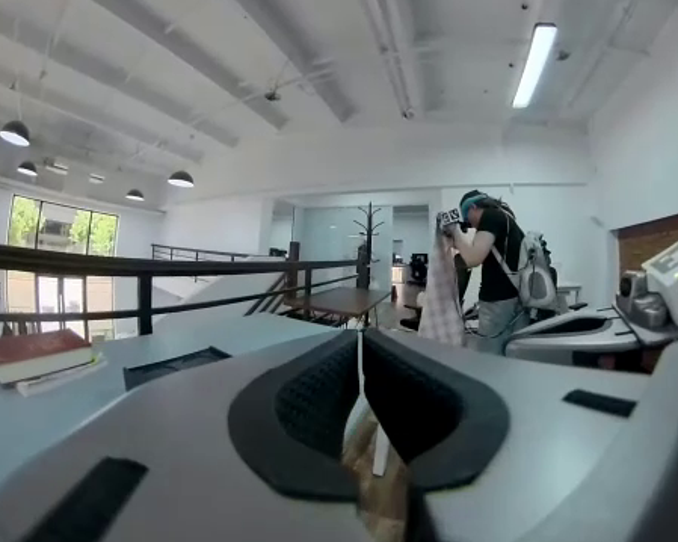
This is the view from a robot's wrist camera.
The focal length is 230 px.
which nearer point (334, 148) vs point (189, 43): Point (189, 43)
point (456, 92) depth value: 2.48 meters
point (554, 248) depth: 2.62 meters
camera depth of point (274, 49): 2.06 meters
